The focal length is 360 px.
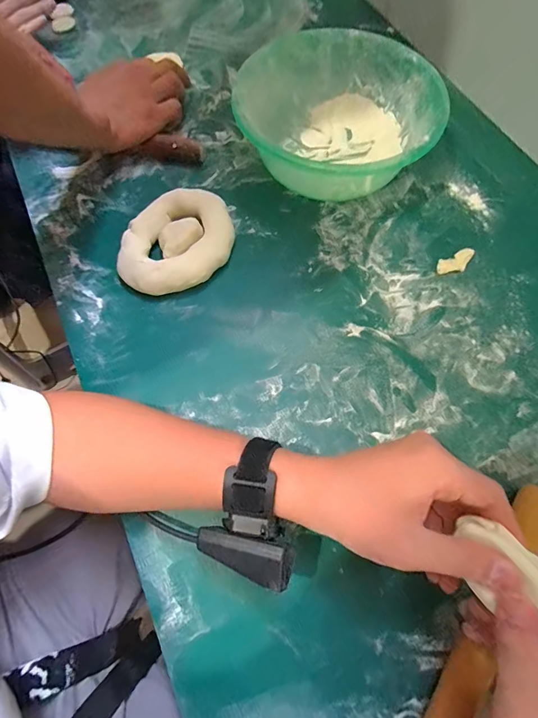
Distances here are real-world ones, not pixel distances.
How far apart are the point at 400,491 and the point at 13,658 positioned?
39.6 centimetres

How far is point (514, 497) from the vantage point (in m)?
0.304

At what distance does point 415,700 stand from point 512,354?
12.03 inches

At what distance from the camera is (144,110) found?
433mm

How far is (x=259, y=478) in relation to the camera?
24.1 cm

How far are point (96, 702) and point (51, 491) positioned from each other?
0.897 ft

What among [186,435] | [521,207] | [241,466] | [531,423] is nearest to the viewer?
[241,466]

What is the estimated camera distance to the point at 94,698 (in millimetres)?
372

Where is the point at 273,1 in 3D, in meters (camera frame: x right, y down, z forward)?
(0.007, -0.598, 0.602)

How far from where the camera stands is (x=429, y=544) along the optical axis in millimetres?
217

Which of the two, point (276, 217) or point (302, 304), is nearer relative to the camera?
point (302, 304)

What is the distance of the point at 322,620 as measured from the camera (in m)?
0.283

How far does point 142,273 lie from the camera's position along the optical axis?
374 mm

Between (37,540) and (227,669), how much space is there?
26.2 cm

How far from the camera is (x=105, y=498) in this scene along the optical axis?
273mm

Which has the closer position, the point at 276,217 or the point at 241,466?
the point at 241,466

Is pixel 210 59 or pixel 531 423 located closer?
pixel 531 423

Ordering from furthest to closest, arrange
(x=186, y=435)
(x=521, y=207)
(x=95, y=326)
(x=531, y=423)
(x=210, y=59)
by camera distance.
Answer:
(x=210, y=59) > (x=521, y=207) > (x=95, y=326) > (x=531, y=423) > (x=186, y=435)

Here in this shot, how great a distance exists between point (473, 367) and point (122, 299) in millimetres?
373

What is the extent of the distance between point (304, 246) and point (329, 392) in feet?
0.574

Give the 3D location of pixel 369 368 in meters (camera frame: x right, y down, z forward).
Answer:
(0.100, 0.009, 0.359)

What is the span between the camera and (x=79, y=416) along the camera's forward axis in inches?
11.05

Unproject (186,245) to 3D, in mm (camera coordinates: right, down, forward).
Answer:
(-90, -123, 391)
